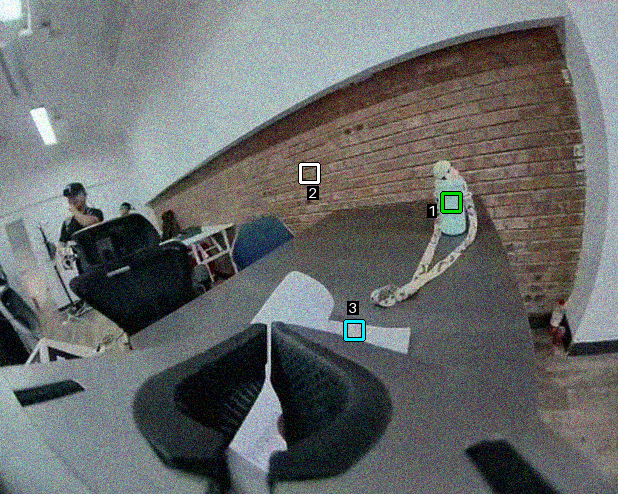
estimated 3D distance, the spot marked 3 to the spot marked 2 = 1.4 m
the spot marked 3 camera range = 0.5 m
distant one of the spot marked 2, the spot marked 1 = the spot marked 2
